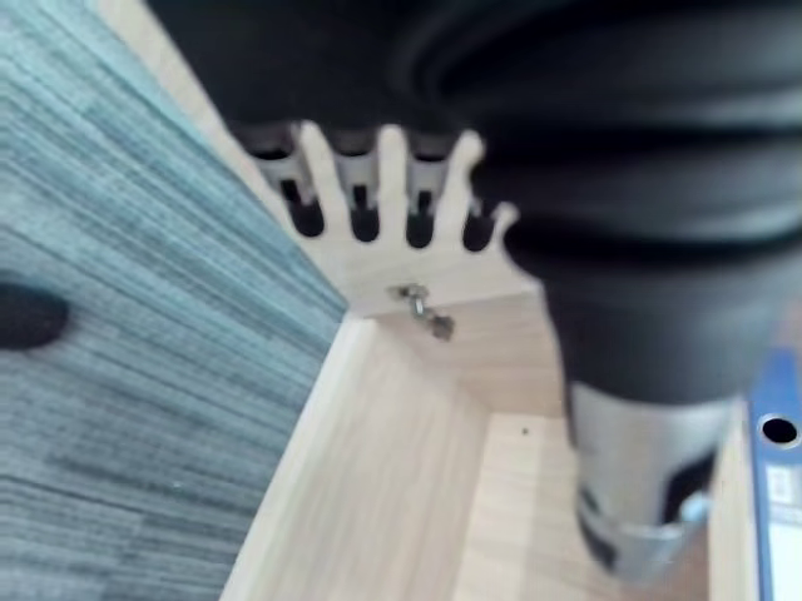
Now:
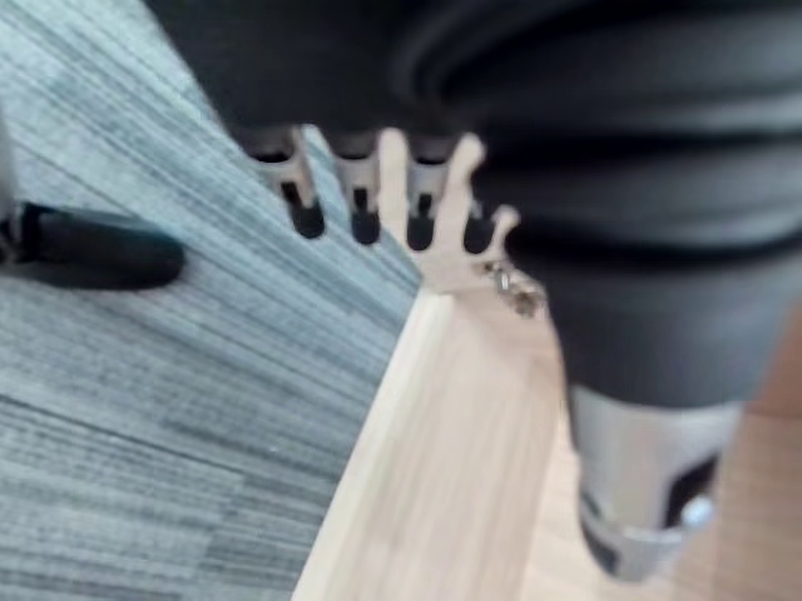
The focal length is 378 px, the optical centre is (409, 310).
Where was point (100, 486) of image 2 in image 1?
out of view
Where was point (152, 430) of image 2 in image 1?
[35, 467]
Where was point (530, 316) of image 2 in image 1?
[447, 339]
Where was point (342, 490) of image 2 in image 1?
[258, 524]
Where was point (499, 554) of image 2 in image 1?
[426, 577]
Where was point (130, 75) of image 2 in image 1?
[26, 95]
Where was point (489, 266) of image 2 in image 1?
[405, 291]
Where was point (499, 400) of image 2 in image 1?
[425, 420]
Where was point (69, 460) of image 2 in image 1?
out of view
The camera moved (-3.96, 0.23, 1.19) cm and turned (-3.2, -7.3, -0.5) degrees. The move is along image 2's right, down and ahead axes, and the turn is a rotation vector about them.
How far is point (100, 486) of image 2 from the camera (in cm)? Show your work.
Same point in image 1: out of view, so can't triangulate
Depth ≈ 33.1 cm
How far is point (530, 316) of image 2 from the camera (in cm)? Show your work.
Same point in image 1: (447, 339)
Lens distortion: small
Without the rotation = (447, 339) rotated by (3.2, 7.3, 0.5) degrees = (496, 319)
Parallax in x = 496 - 530 = -34 px
Pixels from centre = 496 - 409 = 87 px
Depth = (focal length × move right - pixels from centre × move ahead) / parallax = (378 × (-3.96) - 87 × 1.19) / (-34) = (-1496.88 - 103.53) / (-34) = -1600.41 / (-34) = 47.1 cm
